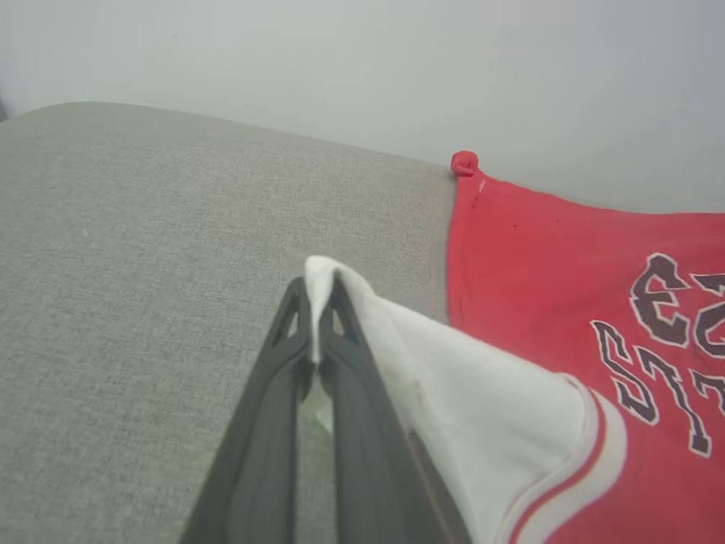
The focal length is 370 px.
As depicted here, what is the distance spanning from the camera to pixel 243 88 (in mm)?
549

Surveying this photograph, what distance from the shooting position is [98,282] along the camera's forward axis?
7.49 inches

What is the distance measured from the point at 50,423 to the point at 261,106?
1.756 feet

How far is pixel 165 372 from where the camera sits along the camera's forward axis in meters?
0.166

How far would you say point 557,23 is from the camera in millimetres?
494

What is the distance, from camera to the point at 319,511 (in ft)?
0.472

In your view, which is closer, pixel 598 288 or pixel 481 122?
pixel 598 288

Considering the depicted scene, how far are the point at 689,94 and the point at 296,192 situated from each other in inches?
24.49

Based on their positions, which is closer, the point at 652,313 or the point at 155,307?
the point at 155,307

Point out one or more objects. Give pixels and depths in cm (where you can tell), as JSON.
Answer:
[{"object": "white cloth", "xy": [494, 409]}, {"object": "pale wall", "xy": [335, 69], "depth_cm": 53.0}]

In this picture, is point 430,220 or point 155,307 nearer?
point 155,307

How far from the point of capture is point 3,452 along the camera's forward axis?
0.427 ft

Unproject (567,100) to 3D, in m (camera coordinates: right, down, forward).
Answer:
(0.303, -0.255, 0.555)

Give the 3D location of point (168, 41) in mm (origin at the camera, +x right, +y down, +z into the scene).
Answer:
(-286, -341, 507)

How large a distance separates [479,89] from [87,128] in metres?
0.504

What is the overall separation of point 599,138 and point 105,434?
70.9 cm

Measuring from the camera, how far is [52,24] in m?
0.490

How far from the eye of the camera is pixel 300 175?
32.4cm
